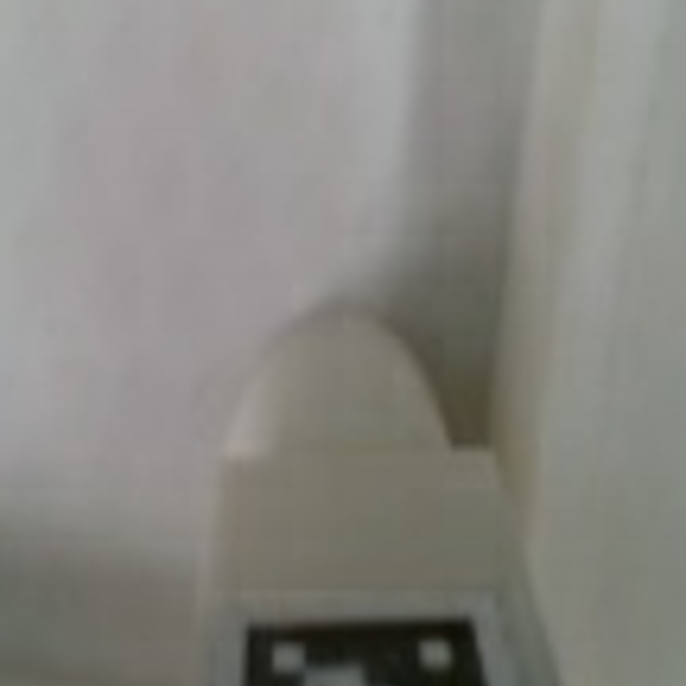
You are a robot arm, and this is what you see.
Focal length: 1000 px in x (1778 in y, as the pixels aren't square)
How far into the scene is pixel (149, 238), counting from the camera (centimeters)?
13.2
quick check: pixel (574, 644) or pixel (79, 536) closer to cam?
pixel (574, 644)
What's the depth of pixel (238, 117) in this frame (centimeters)?
13.0
Pixel (3, 549) from pixel (53, 276), distance (centimeters)?
2.3
How far off is pixel (53, 276) from whoever took this picture (centimeters)?
13.2
What distance is pixel (41, 390) from the camera at (centimeters)?
13.4
Say the depth of pixel (3, 549). (in centimeters)
13.7
